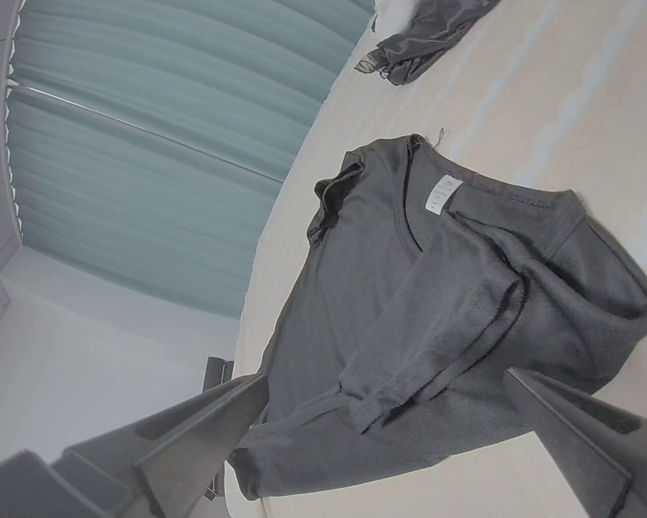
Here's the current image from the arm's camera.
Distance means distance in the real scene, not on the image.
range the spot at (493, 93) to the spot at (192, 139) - 1830 millimetres
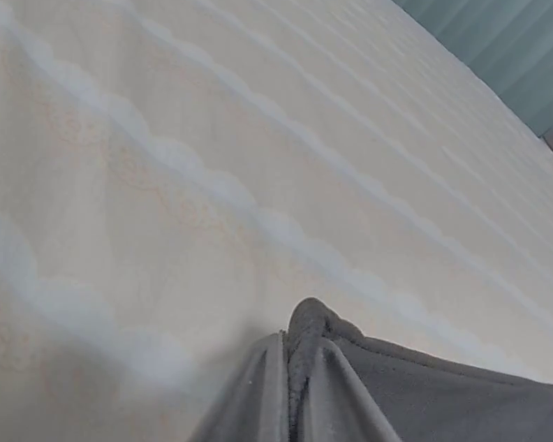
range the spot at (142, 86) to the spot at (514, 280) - 331 millimetres
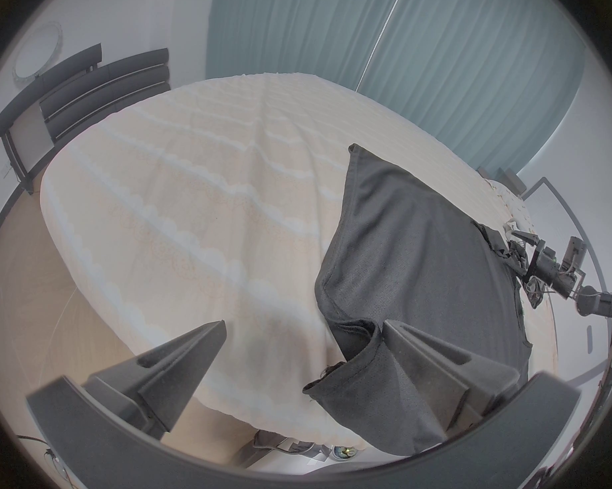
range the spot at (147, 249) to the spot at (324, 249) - 164 millimetres
